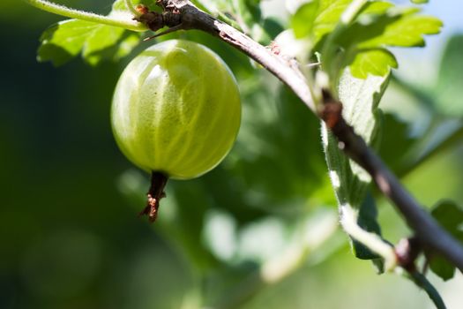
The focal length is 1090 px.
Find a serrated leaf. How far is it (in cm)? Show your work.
Location: (339, 162)
Opposite edges: (355, 252), (357, 79)
Apparent size = √((357 − 355)² + (252 − 79)²) = 173 px
True size ≈ 2.3 cm
Depth = focal length × true size / apparent size = 1090 × 2.3 / 173 = 14.5 cm
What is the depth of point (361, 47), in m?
0.131
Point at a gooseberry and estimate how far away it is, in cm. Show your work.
Location: (176, 110)
Opposite edges: (150, 216), (187, 41)
Apparent size = √((187 − 150)² + (216 − 41)²) = 179 px
True size ≈ 2.4 cm
Depth = focal length × true size / apparent size = 1090 × 2.4 / 179 = 14.6 cm
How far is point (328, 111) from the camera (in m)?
0.121
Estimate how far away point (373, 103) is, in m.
0.147
